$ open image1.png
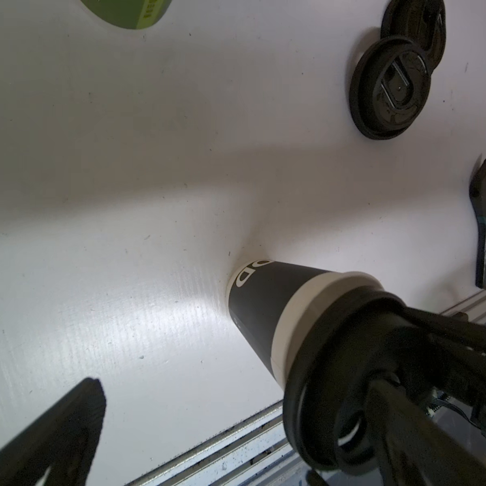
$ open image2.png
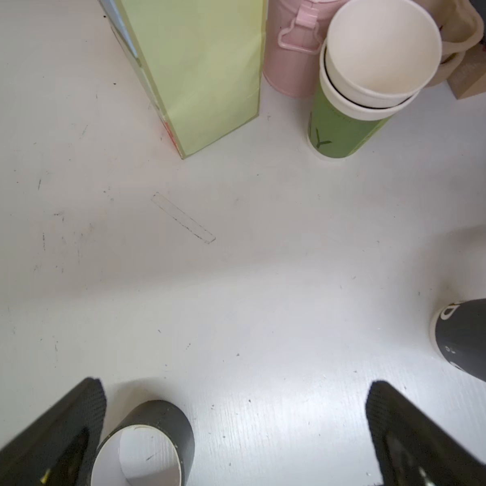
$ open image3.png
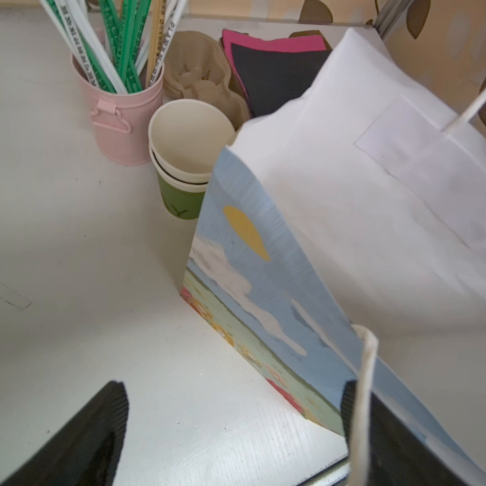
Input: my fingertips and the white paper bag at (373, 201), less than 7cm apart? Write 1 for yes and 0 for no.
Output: 0
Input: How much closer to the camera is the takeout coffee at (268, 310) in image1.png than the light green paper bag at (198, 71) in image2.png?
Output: 5.2cm
